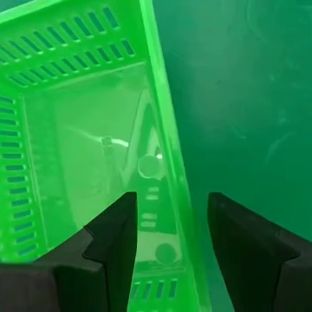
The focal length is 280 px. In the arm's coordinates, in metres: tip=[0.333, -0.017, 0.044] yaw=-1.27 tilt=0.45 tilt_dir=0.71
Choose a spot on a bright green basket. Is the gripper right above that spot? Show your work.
Bright green basket: pixel (40, 138)
Where the gripper would land: (172, 208)
Offset right in the picture ~ -0.092 m
Offset up in the picture ~ 0.037 m
Picture right, in the arm's axes = (cos(yaw), sin(yaw)) = (cos(-1.27), sin(-1.27)) = (0.296, -0.955)
Picture up, in the arm's axes = (-sin(yaw), cos(yaw)) = (0.955, 0.296)
Move = offset right * picture right + offset up * picture up = -0.092 * (0.296, -0.955) + 0.037 * (0.955, 0.296) = (0.008, 0.099) m
Target = tip + move = (0.333, -0.017) + (0.008, 0.099) = (0.341, 0.082) m
Length of the move = sqrt(0.008**2 + 0.099**2) = 0.099 m
Lined up (within 0.02 m)? 0.099 >= 0.02, so no
